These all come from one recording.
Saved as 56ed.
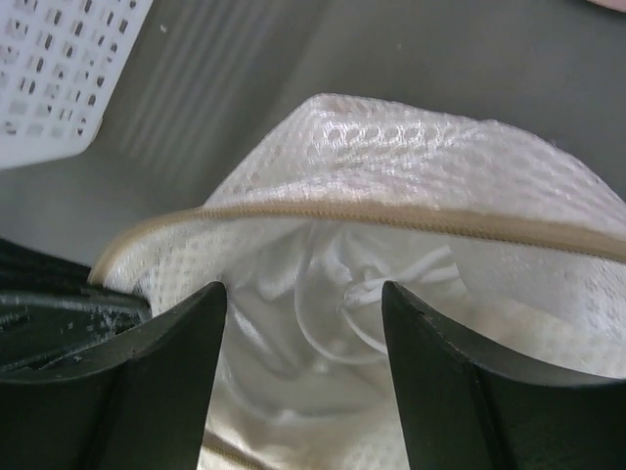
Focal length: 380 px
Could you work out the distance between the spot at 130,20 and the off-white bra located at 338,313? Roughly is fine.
7 inches
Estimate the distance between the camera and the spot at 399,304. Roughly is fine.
5 inches
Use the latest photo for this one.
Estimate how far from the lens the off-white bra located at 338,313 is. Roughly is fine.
7 inches
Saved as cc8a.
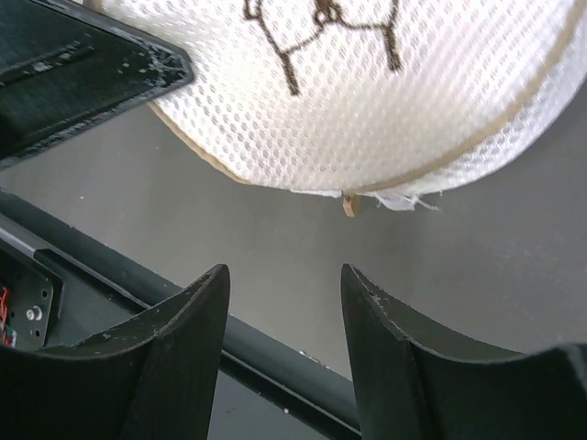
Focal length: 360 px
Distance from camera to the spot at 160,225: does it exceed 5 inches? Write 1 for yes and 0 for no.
1
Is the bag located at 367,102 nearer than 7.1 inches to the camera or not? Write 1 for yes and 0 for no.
1
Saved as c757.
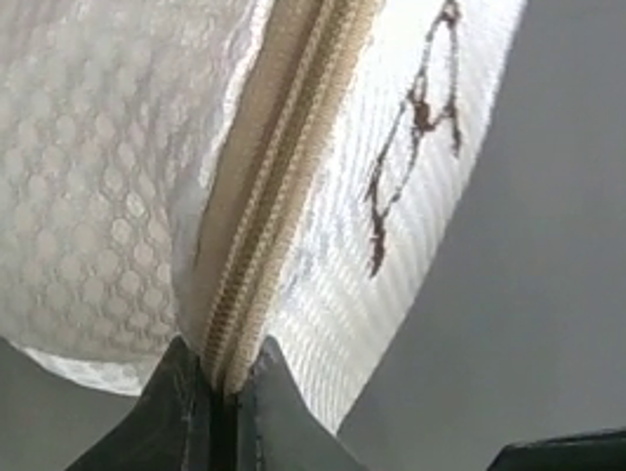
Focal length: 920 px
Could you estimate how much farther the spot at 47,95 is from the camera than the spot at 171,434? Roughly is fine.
1 inch
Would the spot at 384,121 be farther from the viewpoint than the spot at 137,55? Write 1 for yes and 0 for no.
1
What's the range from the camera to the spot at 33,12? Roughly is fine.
5 inches
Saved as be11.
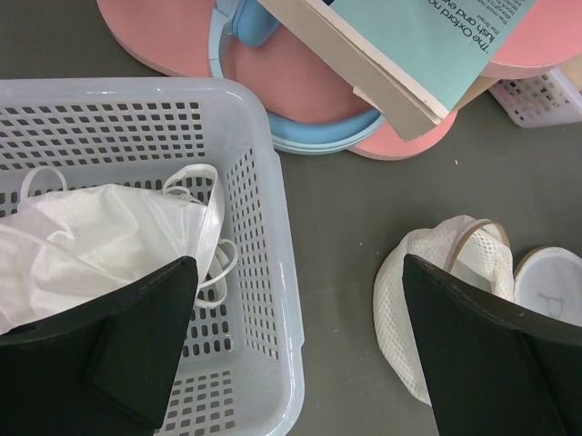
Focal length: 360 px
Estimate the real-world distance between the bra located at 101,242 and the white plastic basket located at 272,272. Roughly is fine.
6 inches
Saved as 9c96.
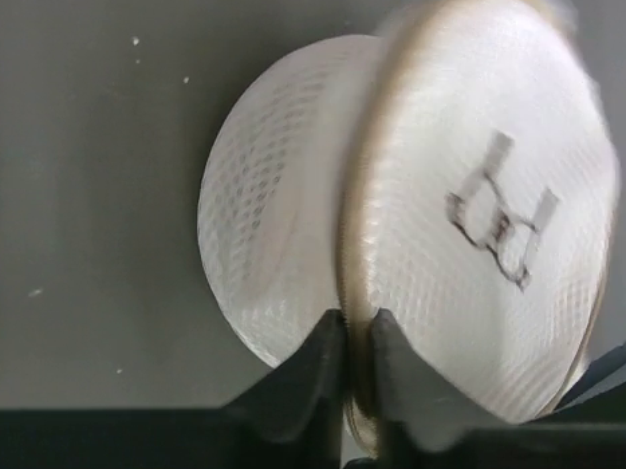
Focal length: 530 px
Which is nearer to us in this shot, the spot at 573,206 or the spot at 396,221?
the spot at 396,221
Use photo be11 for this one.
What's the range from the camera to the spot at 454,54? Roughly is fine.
7 inches
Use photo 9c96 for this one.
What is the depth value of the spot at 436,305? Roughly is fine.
7 inches
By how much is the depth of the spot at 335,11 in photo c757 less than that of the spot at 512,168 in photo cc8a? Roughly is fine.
3 inches
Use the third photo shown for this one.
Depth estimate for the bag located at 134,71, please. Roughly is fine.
5 inches
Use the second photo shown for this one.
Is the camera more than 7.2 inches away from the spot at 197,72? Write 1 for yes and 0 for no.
0
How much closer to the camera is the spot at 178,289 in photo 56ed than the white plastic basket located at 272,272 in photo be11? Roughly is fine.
5 inches
